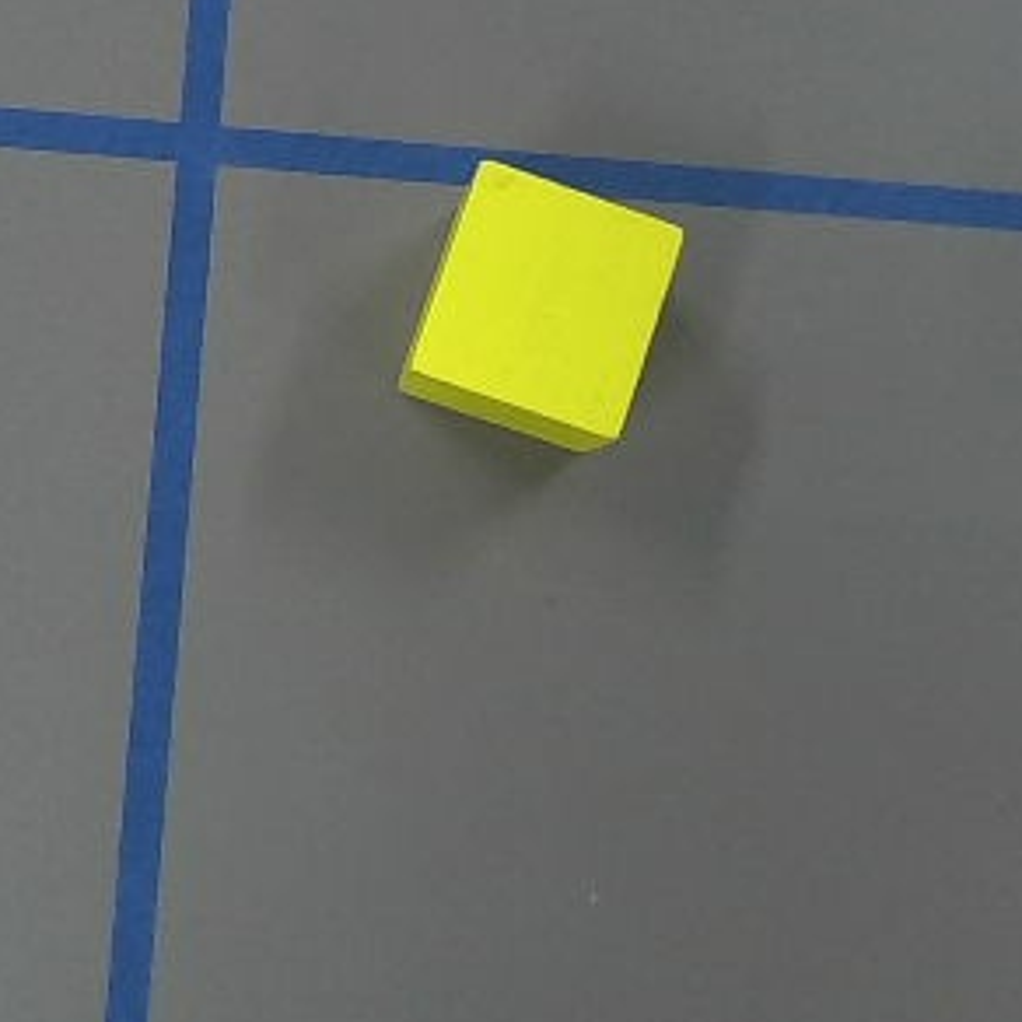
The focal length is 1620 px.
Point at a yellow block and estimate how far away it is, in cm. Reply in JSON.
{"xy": [551, 285], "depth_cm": 36.0}
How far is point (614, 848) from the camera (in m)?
0.40
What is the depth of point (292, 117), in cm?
40.8
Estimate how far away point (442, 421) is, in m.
0.41
